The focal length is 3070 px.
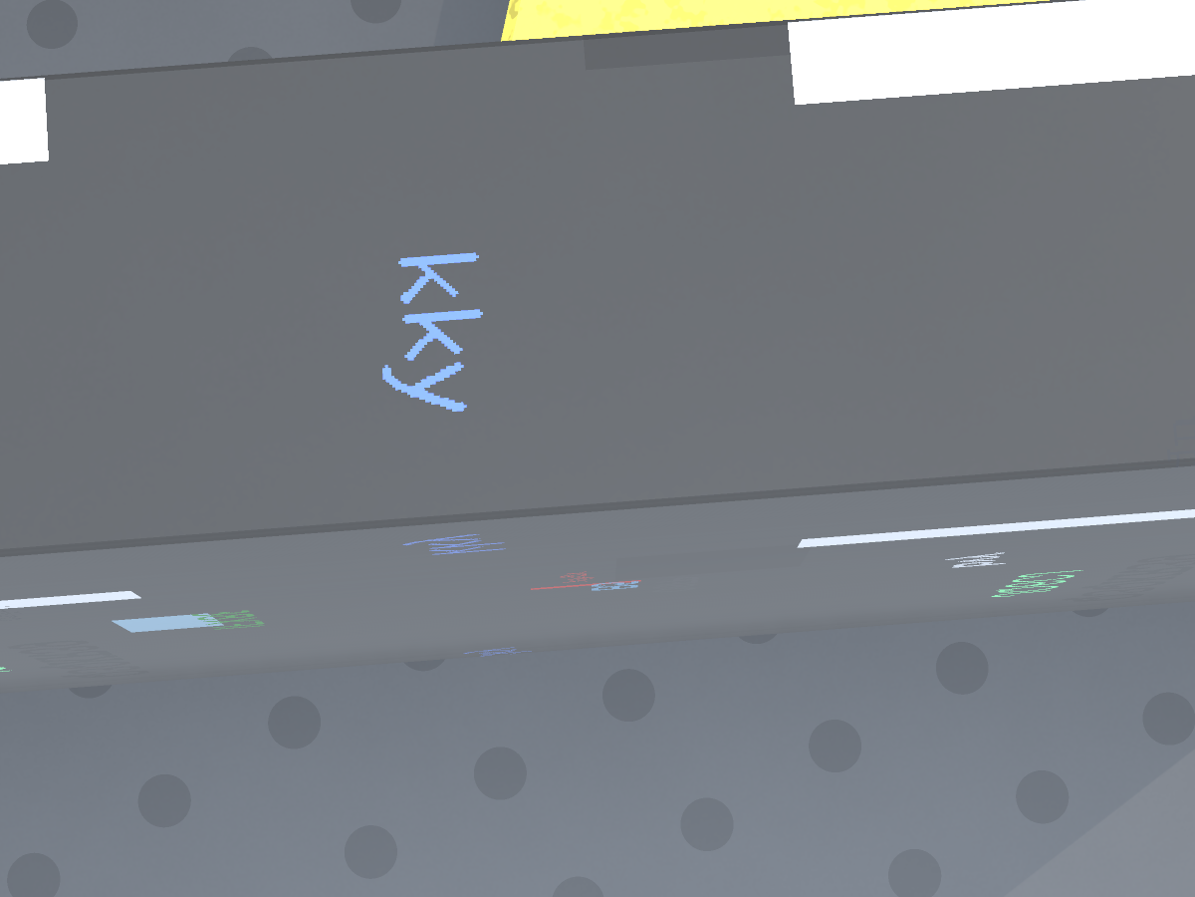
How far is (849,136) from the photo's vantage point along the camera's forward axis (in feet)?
1.132

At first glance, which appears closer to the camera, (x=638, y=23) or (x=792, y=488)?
(x=792, y=488)

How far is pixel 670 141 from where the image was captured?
34.5 centimetres

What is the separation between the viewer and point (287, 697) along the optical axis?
0.529m

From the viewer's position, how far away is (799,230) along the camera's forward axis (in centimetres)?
34.3

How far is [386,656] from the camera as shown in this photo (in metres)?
0.513

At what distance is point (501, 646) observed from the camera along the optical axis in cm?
51.1

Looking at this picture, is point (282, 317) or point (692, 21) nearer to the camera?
point (282, 317)

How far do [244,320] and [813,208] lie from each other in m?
0.065

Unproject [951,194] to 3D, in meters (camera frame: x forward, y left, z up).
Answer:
(0.344, -0.040, 0.028)

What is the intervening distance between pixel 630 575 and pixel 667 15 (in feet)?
0.465

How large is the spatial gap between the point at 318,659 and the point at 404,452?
0.174 meters

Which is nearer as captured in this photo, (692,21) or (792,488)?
(792,488)

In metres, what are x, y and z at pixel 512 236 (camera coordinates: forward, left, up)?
(0.343, 0.010, 0.024)

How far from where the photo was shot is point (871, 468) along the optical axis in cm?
34.0

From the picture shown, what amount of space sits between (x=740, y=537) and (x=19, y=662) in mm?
144

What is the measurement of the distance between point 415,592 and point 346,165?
8.5cm

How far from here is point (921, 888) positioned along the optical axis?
1.720 feet

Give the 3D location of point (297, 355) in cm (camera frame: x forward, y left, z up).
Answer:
(34.1, 3.3, 1.0)

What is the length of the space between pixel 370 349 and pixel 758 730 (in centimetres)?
20.3

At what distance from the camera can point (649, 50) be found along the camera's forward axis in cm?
34.6
